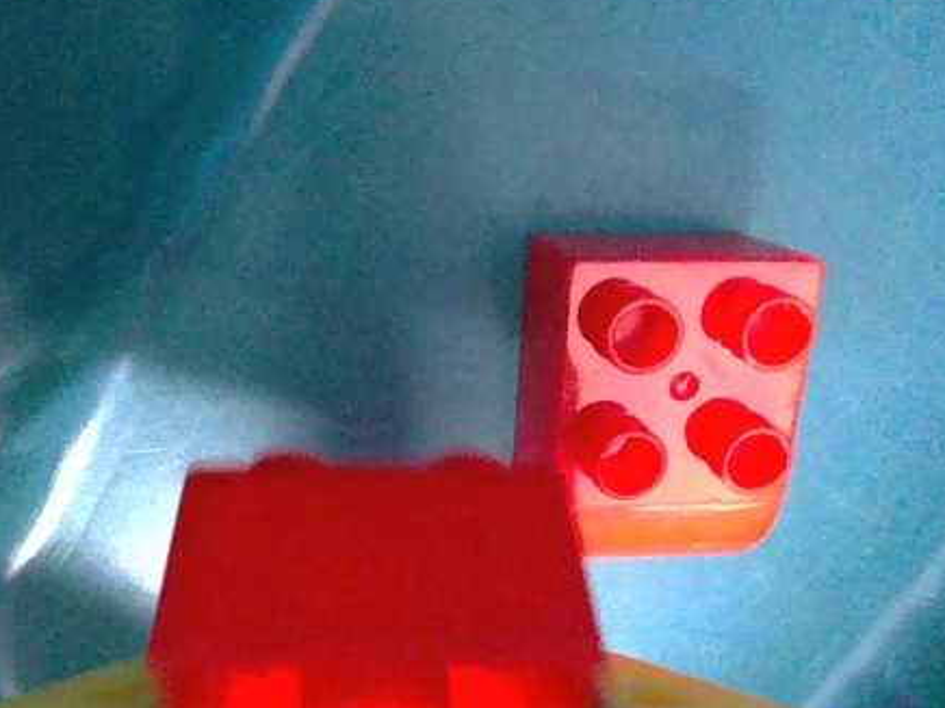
To be at the red plastic brick @ (371,602), must the square red four-stud brick @ (677,395) go farther from the camera or closer to it?
=> closer
To get the red plastic brick @ (371,602) onto the square red four-stud brick @ (677,395), is the required image direction down or up?
=> up
If the robot picked up the square red four-stud brick @ (677,395), would it need to carry it left or right to reach the red plastic brick @ (371,602)?
=> left
